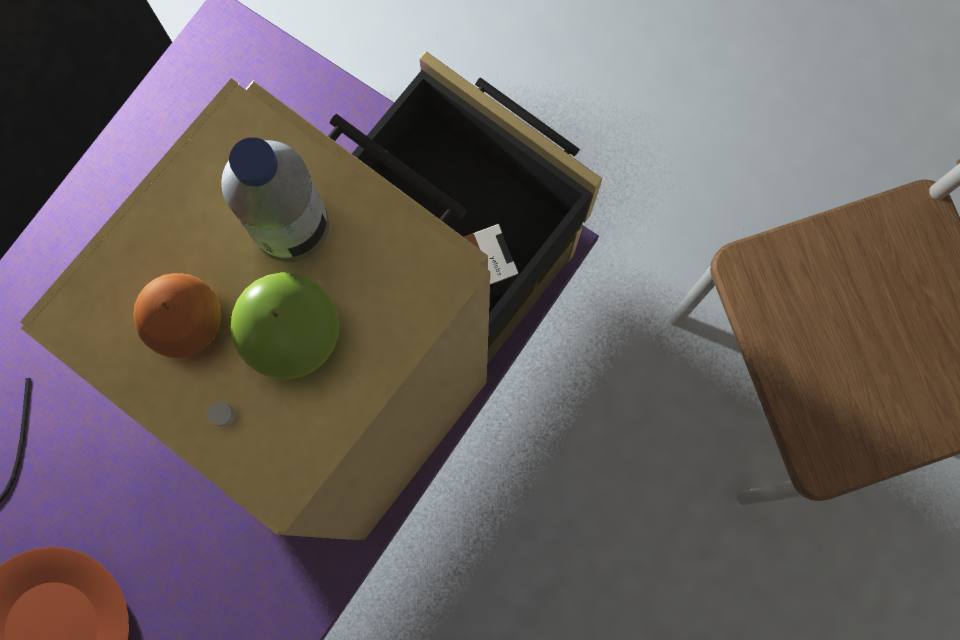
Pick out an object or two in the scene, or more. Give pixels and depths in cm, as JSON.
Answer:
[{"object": "bottle", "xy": [275, 199], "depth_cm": 77.6}]

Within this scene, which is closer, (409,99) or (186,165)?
(186,165)

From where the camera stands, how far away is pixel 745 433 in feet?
7.413

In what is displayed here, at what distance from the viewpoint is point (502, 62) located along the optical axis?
2.416 metres

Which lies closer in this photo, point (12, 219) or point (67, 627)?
point (67, 627)

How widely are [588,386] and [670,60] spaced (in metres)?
0.725

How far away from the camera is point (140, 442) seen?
1476 mm

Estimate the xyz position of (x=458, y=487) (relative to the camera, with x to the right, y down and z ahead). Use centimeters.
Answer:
(-4.2, 33.1, 223.9)

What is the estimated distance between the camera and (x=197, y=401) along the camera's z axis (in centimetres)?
87.4

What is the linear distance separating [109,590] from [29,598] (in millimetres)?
105

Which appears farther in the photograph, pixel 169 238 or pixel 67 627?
pixel 67 627

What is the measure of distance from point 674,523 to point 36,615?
1.232 metres

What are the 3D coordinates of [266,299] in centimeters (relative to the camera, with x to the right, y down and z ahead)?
(-15.4, -1.5, 81.6)

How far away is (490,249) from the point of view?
1285 mm

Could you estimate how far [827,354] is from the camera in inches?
71.84

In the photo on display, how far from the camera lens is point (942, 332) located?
183.2 cm

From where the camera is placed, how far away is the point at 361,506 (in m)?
1.180

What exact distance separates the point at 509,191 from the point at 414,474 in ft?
1.258
